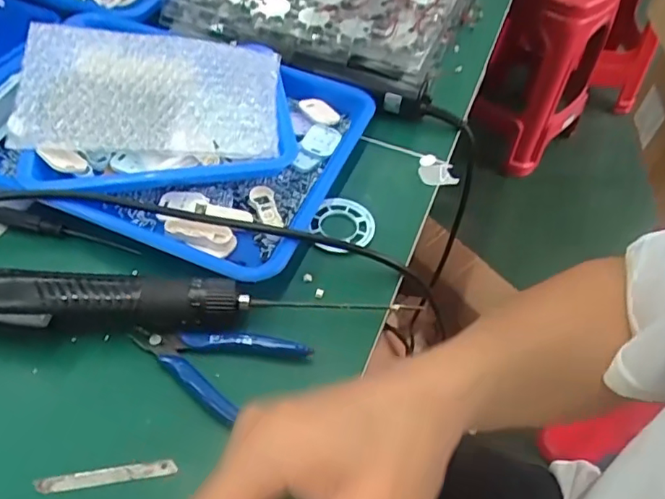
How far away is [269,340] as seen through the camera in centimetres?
38.0

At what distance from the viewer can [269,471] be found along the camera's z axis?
0.223m

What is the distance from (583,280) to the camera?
1.319ft

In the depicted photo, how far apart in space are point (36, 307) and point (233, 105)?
23.2 centimetres

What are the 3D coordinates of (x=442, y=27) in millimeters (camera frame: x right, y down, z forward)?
(115, -234, 622)

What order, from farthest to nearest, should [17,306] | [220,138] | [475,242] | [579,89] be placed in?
1. [475,242]
2. [579,89]
3. [220,138]
4. [17,306]

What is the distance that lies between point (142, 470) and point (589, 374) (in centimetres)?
27.8

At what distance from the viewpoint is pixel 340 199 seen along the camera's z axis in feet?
1.586

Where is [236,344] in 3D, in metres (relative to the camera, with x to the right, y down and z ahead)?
(-0.065, 0.064, 0.378)

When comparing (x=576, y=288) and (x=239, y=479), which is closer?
(x=239, y=479)

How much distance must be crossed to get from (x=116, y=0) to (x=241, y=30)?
0.175 metres

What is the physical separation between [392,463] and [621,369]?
19.0cm

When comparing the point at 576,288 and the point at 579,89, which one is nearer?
the point at 576,288

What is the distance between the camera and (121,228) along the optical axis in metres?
0.409

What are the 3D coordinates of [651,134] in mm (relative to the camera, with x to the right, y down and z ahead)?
(438, -158, 816)

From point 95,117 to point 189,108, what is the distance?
0.250 feet

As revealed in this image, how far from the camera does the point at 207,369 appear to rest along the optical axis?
372 mm

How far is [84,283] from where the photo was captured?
1.202ft

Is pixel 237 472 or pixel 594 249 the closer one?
pixel 237 472

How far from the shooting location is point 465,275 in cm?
113.7

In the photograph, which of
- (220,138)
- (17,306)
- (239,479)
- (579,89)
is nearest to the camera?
(239,479)

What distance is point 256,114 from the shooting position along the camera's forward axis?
1.587 ft

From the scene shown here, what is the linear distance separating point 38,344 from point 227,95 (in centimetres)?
25.4
